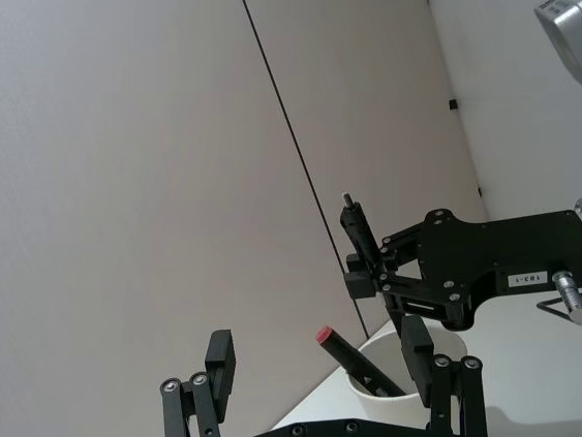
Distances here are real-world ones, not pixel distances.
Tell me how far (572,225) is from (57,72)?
0.420 metres

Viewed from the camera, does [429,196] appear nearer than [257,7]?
No

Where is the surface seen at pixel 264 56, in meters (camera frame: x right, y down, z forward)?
(-0.033, -0.202, 0.498)

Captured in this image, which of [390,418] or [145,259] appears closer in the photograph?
[390,418]

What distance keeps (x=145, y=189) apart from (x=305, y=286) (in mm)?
228

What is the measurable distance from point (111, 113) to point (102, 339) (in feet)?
0.689

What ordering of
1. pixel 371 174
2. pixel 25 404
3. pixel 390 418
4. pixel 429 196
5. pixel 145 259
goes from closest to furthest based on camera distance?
pixel 390 418
pixel 25 404
pixel 145 259
pixel 371 174
pixel 429 196

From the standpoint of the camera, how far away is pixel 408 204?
2.144 feet

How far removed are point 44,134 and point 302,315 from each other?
0.336 metres

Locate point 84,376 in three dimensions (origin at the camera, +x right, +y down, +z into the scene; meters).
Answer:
(-0.178, 0.136, 0.358)

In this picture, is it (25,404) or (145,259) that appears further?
(145,259)

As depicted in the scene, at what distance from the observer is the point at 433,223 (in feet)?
0.887

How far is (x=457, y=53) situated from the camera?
2.313ft

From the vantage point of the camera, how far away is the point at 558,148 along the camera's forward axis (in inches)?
25.34

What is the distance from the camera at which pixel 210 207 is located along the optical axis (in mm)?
447

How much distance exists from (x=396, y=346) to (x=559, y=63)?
0.533 metres

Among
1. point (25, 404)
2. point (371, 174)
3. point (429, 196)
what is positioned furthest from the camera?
point (429, 196)

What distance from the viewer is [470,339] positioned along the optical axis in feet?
1.622

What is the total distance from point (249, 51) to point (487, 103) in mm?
452

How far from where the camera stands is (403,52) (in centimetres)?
65.9

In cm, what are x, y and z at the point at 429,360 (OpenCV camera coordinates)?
(5.5, 5.6, 16.1)

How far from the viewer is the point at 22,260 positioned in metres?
0.338

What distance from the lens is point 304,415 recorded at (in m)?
0.469
